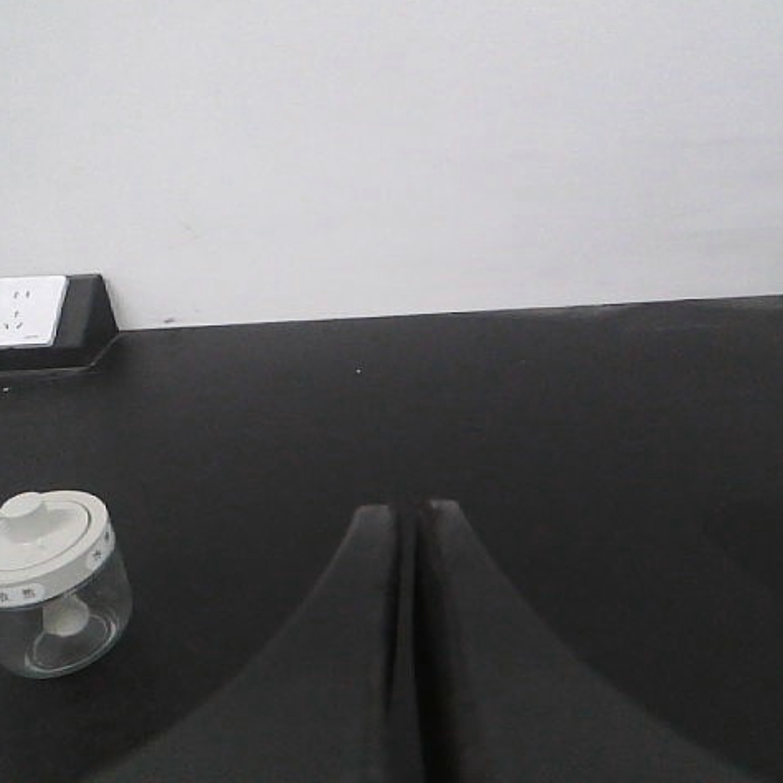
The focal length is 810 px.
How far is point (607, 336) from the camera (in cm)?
82.3
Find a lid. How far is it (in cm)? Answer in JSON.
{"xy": [40, 544], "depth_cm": 44.7}
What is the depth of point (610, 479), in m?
0.606
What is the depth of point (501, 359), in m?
0.794
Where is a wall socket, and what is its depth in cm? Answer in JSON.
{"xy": [18, 311], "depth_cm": 85.5}
